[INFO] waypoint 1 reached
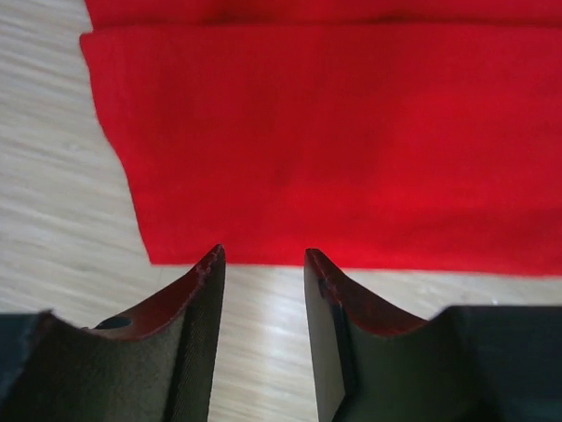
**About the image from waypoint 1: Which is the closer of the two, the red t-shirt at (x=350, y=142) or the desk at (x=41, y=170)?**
The red t-shirt.

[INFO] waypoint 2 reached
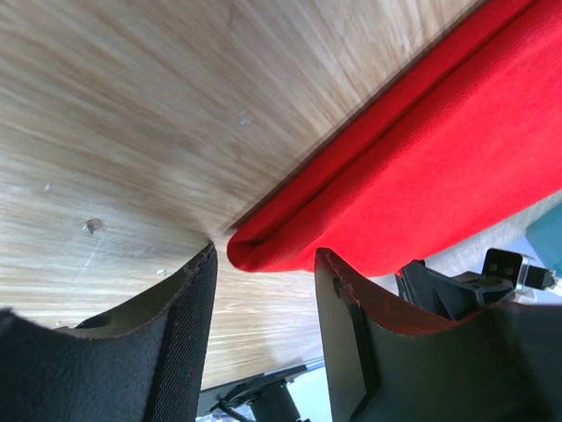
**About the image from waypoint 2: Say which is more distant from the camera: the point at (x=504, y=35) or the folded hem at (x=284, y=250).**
The folded hem at (x=284, y=250).

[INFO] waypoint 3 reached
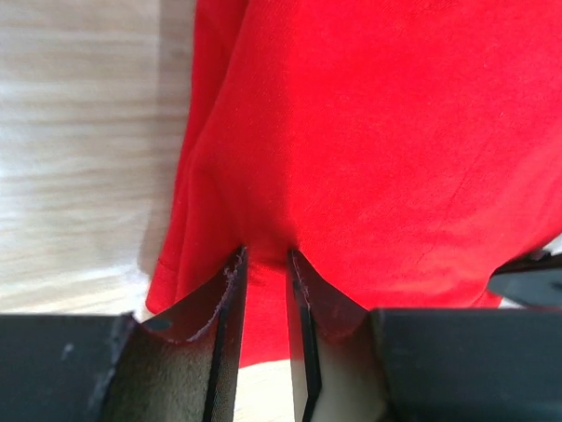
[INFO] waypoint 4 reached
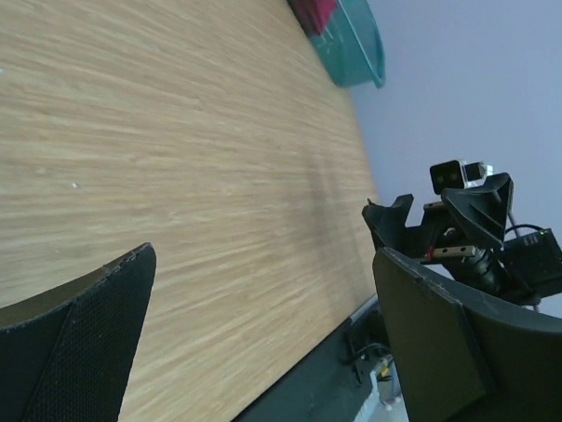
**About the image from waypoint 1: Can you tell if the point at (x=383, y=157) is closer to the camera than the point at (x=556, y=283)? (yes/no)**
Yes.

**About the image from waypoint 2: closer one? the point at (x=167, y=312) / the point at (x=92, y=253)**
The point at (x=167, y=312).

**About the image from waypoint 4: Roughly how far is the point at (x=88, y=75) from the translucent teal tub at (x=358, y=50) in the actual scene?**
~54.4 cm.

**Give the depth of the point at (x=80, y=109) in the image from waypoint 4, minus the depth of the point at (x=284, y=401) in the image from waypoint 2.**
-29.3 cm.

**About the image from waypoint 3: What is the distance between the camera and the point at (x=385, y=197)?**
~15.6 cm.

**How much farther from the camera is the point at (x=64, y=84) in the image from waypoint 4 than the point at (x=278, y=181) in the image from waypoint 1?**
5.3 cm.

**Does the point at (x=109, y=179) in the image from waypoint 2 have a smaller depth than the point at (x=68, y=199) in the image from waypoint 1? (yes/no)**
Yes.

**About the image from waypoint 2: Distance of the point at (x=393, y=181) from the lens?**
~16.1 cm.

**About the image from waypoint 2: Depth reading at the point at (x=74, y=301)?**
~13.0 cm.

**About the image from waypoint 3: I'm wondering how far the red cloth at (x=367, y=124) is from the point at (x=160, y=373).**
~11.5 cm.

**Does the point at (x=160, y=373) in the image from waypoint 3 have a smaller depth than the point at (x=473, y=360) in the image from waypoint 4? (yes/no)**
Yes.

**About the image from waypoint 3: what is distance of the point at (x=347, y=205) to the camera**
~14.9 cm.

